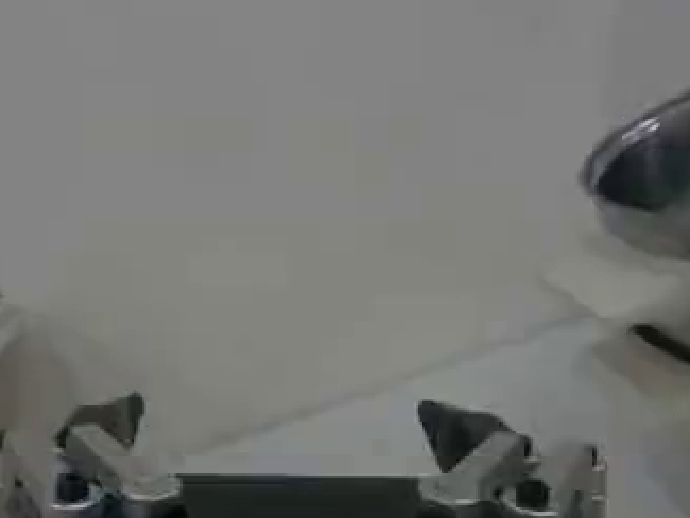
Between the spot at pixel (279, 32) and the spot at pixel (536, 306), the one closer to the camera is the spot at pixel (279, 32).
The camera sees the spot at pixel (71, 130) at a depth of 62.3cm.
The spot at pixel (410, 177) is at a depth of 68.3cm.
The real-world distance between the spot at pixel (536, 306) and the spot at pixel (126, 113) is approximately 44.5cm.
